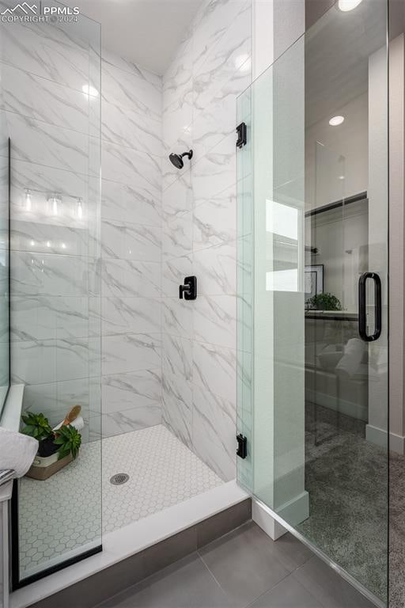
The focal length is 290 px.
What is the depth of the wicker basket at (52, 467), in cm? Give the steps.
Endpoints: (33, 479), (70, 455)
Real size ≈ 18.4 cm
Apparent size = √((70 − 33)² + (479 − 455)²) = 44 px
Depth = focal length × real size / apparent size = 290 × 18.4 / 44 = 121.3 cm
